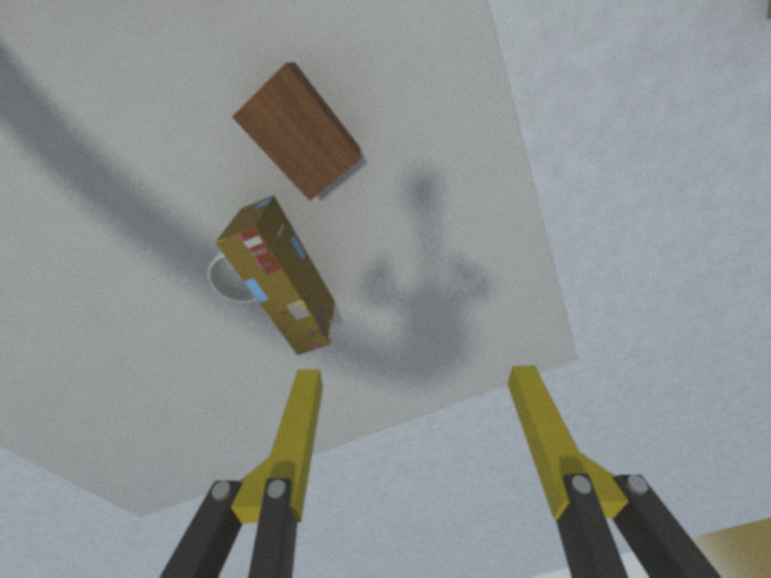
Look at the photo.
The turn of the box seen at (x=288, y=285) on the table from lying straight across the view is 69°.
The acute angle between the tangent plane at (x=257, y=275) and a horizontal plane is 0°.
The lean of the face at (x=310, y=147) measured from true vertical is 90°.
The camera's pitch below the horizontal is 57°.
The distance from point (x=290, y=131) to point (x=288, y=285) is 15 centimetres.
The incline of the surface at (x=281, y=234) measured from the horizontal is 90°.
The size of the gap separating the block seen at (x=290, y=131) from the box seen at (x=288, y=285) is 4 centimetres.
